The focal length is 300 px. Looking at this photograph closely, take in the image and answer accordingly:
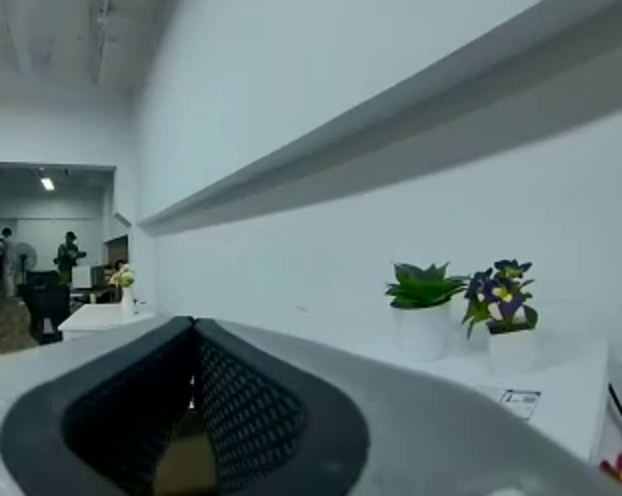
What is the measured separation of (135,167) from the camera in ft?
9.01

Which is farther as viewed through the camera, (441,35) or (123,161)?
(123,161)

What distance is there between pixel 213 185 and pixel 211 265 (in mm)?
558

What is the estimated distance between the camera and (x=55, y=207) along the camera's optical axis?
12.853 ft

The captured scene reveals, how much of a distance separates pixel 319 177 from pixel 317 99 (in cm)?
27.4

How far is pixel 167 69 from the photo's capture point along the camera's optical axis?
62.85 inches

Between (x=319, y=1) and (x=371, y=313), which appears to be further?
(x=371, y=313)

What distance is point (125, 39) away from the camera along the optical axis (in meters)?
1.89

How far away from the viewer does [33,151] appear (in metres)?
2.08

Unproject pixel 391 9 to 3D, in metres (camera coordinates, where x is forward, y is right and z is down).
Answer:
(0.470, 0.179, -0.418)

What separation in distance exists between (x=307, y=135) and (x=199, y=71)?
0.86 metres

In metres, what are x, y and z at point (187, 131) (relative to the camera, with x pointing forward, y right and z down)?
(1.373, -0.614, -0.593)

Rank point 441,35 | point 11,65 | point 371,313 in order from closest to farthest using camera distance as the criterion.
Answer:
point 441,35 → point 371,313 → point 11,65

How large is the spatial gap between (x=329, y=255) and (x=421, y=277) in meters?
0.40

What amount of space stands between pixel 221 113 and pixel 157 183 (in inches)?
45.25

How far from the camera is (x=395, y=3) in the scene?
46.0cm

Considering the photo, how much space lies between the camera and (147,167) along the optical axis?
2175 mm

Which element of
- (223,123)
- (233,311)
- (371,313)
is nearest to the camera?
(371,313)

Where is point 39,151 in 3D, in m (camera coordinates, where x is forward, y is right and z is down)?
(2.124, -2.711, -0.888)

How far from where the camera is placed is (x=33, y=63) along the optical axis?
1.78 metres

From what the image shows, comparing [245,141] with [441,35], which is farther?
[245,141]

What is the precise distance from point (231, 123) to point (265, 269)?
0.57 meters

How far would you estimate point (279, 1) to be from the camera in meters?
0.69
